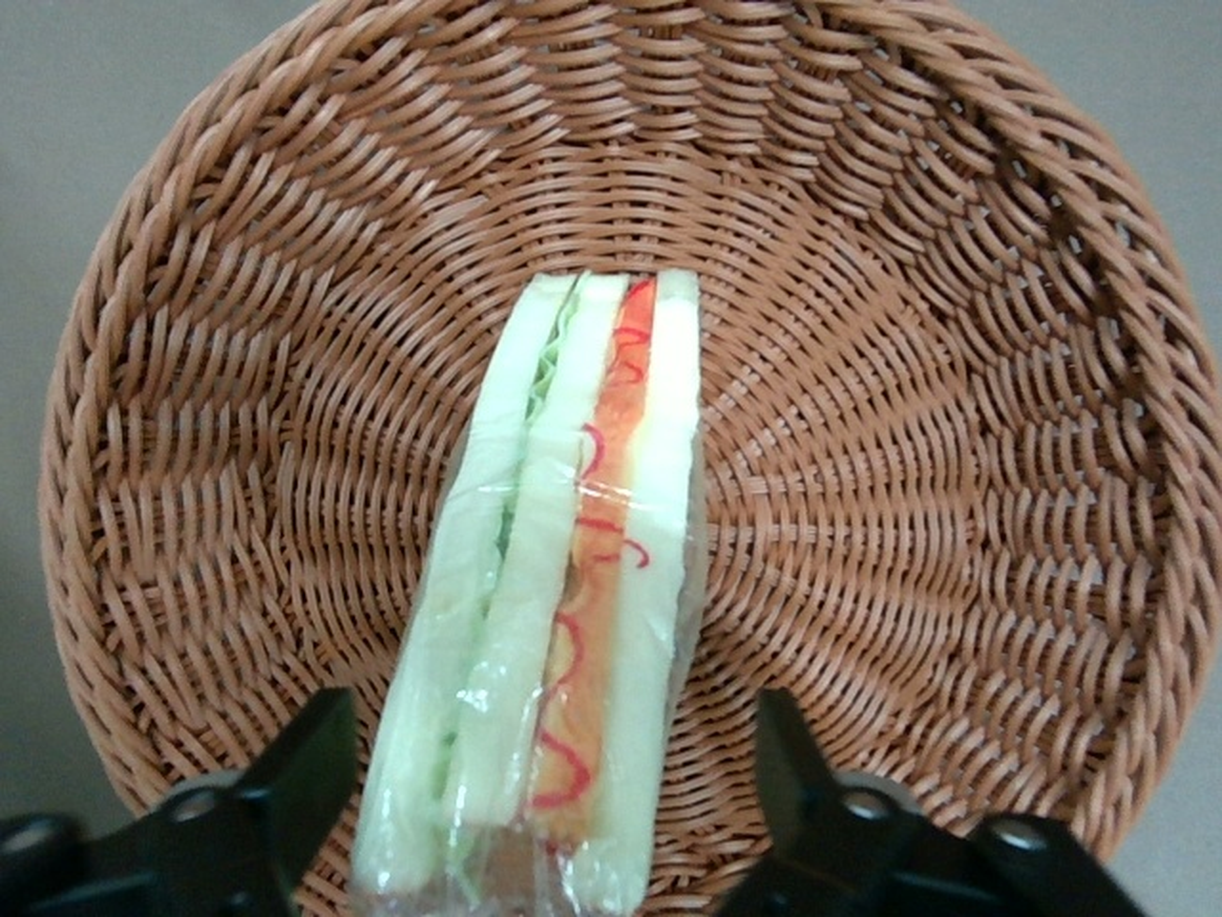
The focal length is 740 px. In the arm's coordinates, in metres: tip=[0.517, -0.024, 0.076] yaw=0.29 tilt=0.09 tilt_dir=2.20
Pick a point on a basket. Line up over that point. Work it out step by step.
Basket: at (993, 478)
Where the gripper would land: (561, 705)
Error right in the image ≈ 0.120 m
Error up in the image ≈ 0.043 m
Image right, in the arm's axes = (cos(yaw), sin(yaw)) = (cos(0.29), sin(0.29)) = (0.958, 0.286)
Image up, in the arm's axes = (-sin(yaw), cos(yaw)) = (-0.286, 0.958)
Move = error right × image right + error up × image up = 0.120 × (0.958, 0.286) + 0.043 × (-0.286, 0.958) = (0.103, 0.076) m
New position = tip + move = (0.517, -0.024) + (0.103, 0.076) = (0.620, 0.052) m
Distance to move = √(0.103² + 0.076²) = 0.128 m
Already lined up (within 0.02 m)? 0.128 ≥ 0.02, so no
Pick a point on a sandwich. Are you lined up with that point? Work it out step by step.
Sandwich: at (552, 631)
Where the gripper would land: (561, 705)
Error right in the image ≈ 0.002 m
Error up in the image ≈ 0.027 m
Image right, in the arm's axes = (cos(yaw), sin(yaw)) = (cos(0.29), sin(0.29)) = (0.958, 0.286)
Image up, in the arm's axes = (-sin(yaw), cos(yaw)) = (-0.286, 0.958)
Move = error right × image right + error up × image up = 0.002 × (0.958, 0.286) + 0.027 × (-0.286, 0.958) = (-0.006, 0.026) m
New position = tip + move = (0.517, -0.024) + (-0.006, 0.026) = (0.511, 0.002) m
Distance to move = √((-0.006)² + 0.026²) = 0.027 m
Lined up (within 0.02 m)? 0.027 ≥ 0.02, so no
